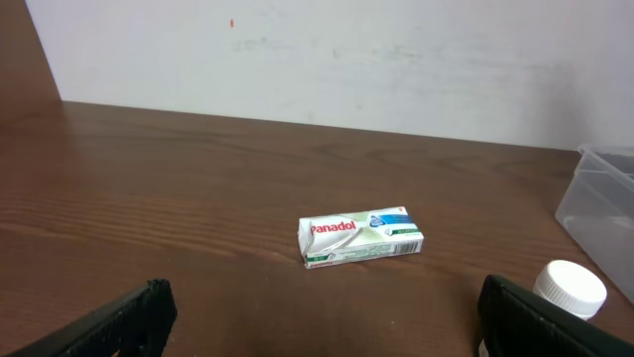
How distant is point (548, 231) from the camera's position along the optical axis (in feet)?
1.284

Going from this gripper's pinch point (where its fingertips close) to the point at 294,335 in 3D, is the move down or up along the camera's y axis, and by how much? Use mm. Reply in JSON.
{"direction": "down", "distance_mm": 91}

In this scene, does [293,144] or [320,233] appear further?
[293,144]

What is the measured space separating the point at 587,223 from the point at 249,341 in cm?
37.8

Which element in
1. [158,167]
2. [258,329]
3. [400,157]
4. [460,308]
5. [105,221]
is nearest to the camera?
[258,329]

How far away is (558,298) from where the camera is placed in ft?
0.580

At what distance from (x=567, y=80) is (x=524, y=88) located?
0.065 metres

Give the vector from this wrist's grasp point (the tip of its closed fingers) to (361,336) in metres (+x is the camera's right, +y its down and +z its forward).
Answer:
(0.034, 0.094, 0.164)

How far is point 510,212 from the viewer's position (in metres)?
0.419

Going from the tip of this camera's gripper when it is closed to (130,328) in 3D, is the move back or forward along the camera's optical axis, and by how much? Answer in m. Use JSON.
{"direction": "back", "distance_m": 0.020}

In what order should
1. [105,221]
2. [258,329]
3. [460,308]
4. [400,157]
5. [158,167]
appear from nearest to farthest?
[258,329] → [460,308] → [105,221] → [158,167] → [400,157]

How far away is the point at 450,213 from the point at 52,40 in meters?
0.727

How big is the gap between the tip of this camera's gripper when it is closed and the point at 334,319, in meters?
0.196

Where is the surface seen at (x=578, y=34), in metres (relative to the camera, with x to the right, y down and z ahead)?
(0.398, -0.223, 0.490)

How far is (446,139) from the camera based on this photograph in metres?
0.600

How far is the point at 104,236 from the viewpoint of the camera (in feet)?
1.096

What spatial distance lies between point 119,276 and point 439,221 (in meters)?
0.348

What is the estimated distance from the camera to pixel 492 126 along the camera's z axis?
58.1cm

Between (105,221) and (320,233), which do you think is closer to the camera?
(320,233)

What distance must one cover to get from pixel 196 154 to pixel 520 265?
45.1 centimetres

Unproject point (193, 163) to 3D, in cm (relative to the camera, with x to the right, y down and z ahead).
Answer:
(-18.6, -2.4, 47.3)

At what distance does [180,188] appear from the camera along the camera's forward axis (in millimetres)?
416

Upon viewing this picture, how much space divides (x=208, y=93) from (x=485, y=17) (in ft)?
1.587

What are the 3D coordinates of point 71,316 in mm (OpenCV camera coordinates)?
(-200, 111, 256)

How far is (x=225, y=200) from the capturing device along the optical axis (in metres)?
0.401

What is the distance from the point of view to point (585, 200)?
0.359m

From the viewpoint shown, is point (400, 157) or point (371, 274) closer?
point (371, 274)
